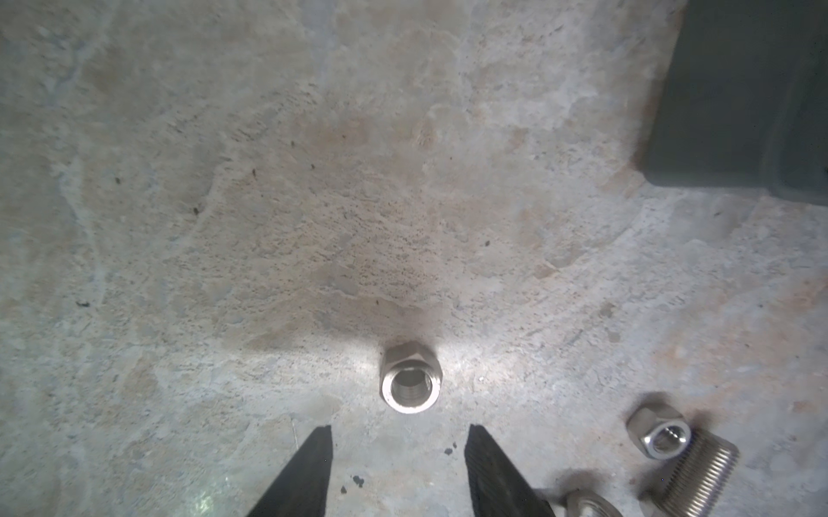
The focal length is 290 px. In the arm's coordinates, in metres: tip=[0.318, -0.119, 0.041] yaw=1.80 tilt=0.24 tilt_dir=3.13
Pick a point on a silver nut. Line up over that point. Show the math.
Silver nut: pixel (409, 374)
Going straight down, the gripper lands at: (394, 389)
Error right in the image: about 0.007 m
Error up in the image: about 0.004 m
Image right, in the arm's axes = (cos(yaw), sin(yaw)) = (cos(1.80), sin(1.80)) = (-0.227, 0.974)
Image up, in the arm's axes = (-sin(yaw), cos(yaw)) = (-0.974, -0.227)
Move = error right * image right + error up * image up = 0.007 * (-0.227, 0.974) + 0.004 * (-0.974, -0.227) = (-0.005, 0.006) m
Target = tip + move = (0.318, -0.119) + (-0.005, 0.006) = (0.313, -0.113) m
Distance to move = sqrt((-0.005)^2 + 0.006^2) = 0.008 m
Lined up to begin with (within 0.02 m)? 0.008 < 0.02, so yes
